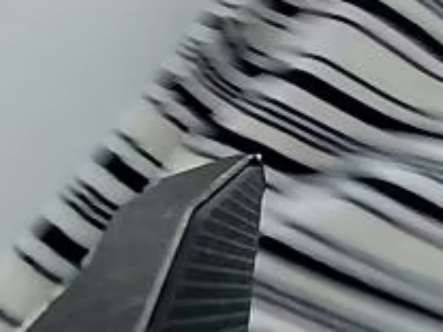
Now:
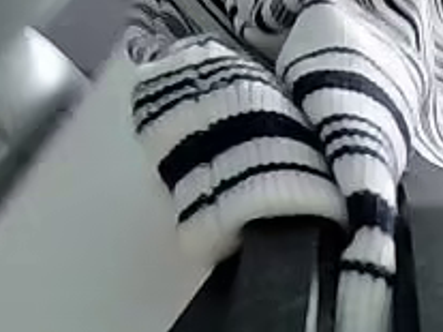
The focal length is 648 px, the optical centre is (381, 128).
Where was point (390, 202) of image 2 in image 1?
moved
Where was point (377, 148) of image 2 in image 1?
moved
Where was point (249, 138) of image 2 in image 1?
moved
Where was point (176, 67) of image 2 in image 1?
moved
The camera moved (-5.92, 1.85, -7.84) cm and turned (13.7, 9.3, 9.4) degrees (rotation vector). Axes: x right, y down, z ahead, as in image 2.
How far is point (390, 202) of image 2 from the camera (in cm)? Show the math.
In image 1: it moved, so can't triangulate
Depth by eye ≈ 7.0 cm
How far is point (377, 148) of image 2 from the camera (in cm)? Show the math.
In image 1: it moved, so can't triangulate
Depth by eye ≈ 7.5 cm
